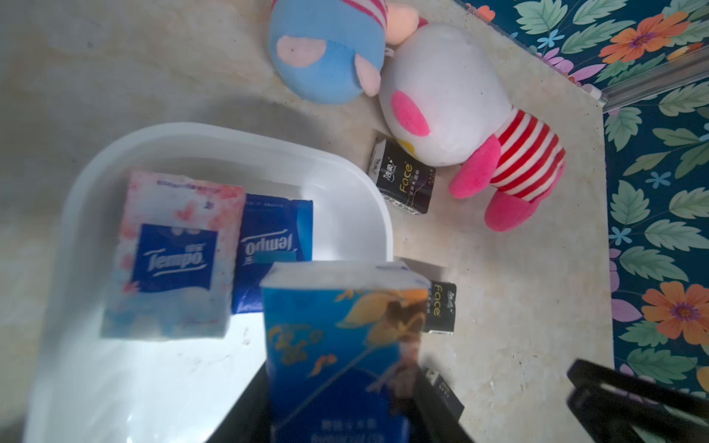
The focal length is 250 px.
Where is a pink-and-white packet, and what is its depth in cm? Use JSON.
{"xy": [168, 300], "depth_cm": 11.4}
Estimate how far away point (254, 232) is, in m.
0.136
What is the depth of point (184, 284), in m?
0.117
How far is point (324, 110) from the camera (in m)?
0.224
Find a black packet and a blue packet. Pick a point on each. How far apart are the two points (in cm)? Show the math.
Black packet: pixel (402, 177), depth ≈ 22.8 cm
Blue packet: pixel (343, 311), depth ≈ 6.2 cm
Gap across the image ≈ 8.0 cm
Depth gap = 22.8 − 6.2 = 16.6 cm
Distance = √(gap across the image² + depth gap²) = √(8.0² + 16.6²) = 18.4 cm
